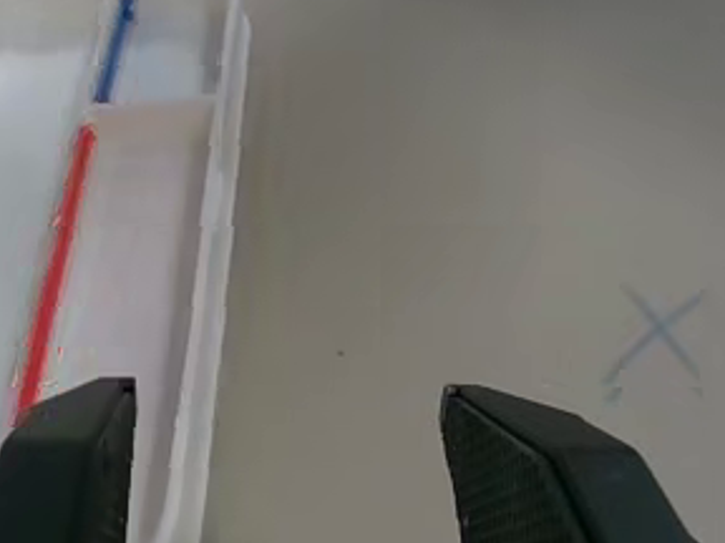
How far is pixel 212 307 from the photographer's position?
0.212 m

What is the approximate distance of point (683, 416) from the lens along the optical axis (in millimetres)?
197

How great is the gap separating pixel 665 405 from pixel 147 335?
107mm

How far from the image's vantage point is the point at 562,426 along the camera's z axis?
88mm

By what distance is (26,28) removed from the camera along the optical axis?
28.6 cm

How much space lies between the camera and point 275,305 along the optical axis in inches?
8.65

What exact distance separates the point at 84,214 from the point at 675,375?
0.457 feet

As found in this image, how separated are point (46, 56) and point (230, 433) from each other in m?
0.143

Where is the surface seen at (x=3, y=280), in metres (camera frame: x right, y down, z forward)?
(-0.085, 0.002, 0.229)

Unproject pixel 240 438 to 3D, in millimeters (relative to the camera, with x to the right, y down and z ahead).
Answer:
(-25, 34, 197)

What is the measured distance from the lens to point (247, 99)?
266mm

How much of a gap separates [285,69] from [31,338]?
0.342ft

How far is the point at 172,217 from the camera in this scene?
23.8 cm

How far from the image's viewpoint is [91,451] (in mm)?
75

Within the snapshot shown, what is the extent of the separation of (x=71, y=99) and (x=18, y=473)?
21.6cm

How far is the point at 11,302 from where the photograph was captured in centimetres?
22.4

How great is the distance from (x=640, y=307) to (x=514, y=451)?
0.458 ft

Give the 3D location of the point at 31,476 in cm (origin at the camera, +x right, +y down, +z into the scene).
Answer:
(-2.5, 1.6, 7.2)
